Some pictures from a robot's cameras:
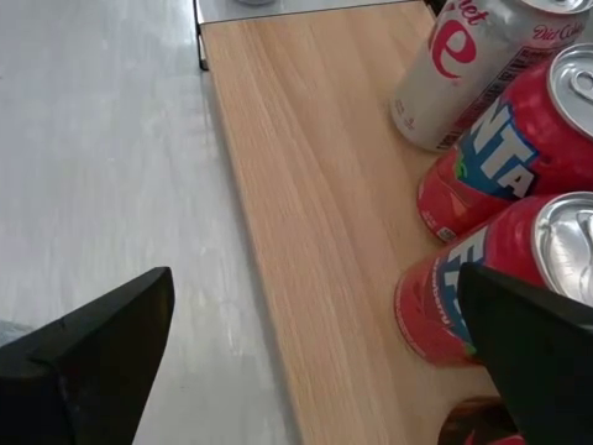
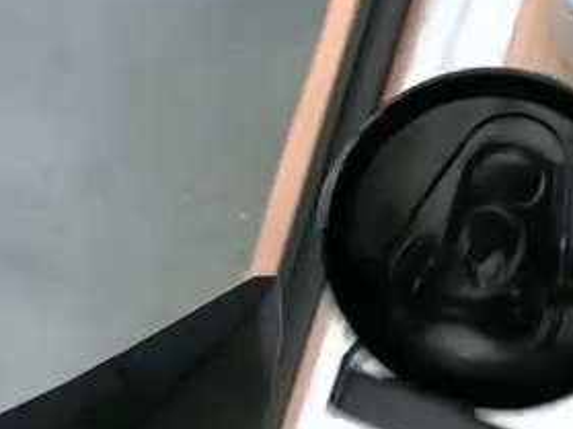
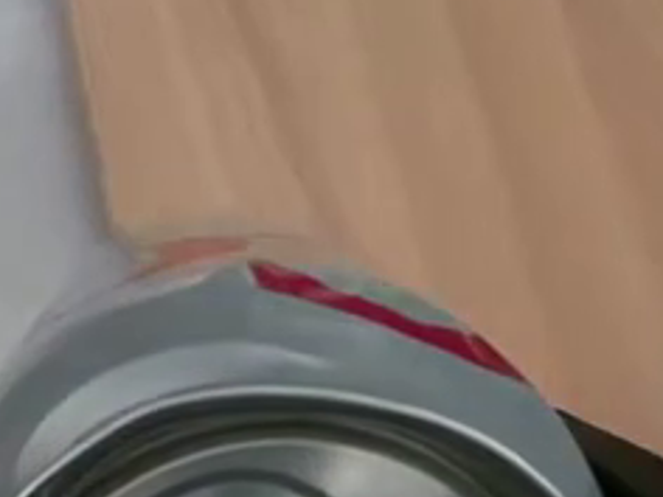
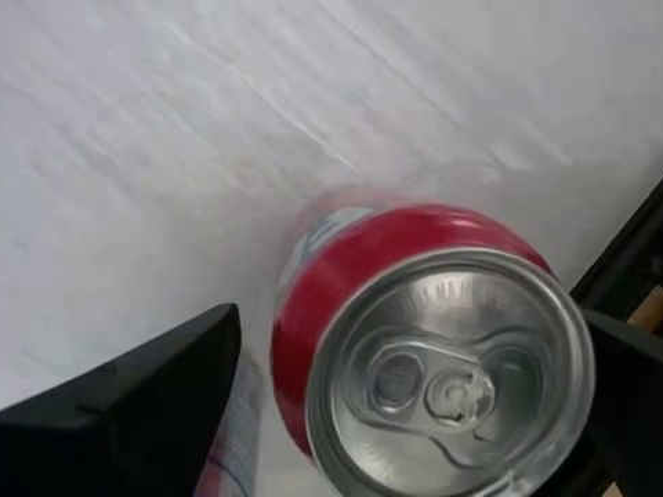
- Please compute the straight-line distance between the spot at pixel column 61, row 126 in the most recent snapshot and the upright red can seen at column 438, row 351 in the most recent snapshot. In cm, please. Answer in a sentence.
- That's roughly 17.8 centimeters.
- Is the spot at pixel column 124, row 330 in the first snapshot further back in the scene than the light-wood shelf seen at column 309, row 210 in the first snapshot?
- No.
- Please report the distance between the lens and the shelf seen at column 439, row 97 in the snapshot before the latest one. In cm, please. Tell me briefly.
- 29.9 centimeters.
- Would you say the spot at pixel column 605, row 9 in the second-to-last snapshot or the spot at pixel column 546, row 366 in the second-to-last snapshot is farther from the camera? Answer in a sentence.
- The spot at pixel column 605, row 9 in the second-to-last snapshot is deeper.
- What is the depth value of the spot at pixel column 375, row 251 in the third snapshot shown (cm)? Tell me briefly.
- 27.9 centimeters or so.
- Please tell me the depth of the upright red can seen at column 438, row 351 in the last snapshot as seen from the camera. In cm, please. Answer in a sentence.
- The depth is 8.2 centimeters.
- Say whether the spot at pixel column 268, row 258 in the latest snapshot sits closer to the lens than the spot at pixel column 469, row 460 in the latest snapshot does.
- No.
